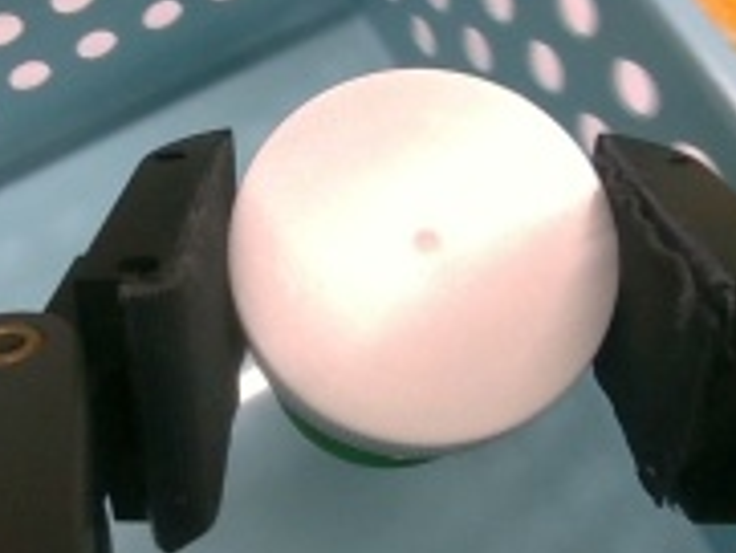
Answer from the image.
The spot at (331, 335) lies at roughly 3 inches from the camera.
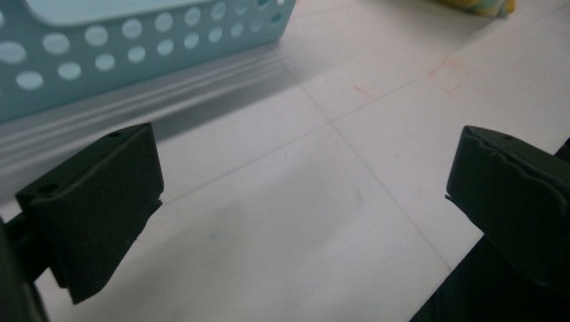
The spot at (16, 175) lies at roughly 5 inches from the camera.
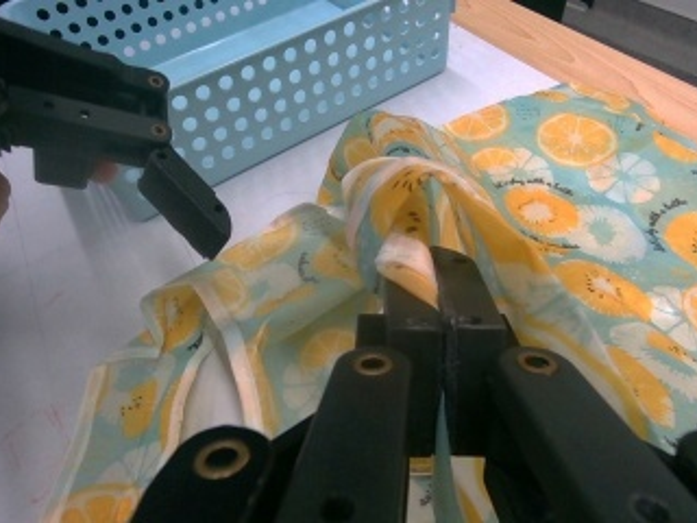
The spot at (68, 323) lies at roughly 11 inches from the camera.
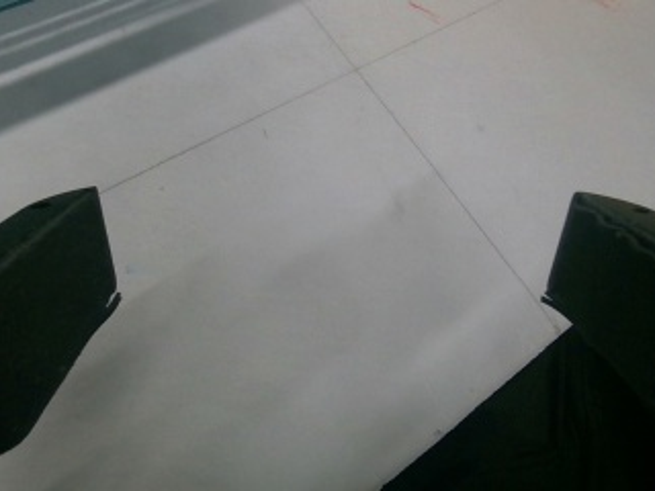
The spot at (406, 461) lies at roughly 5 inches from the camera.
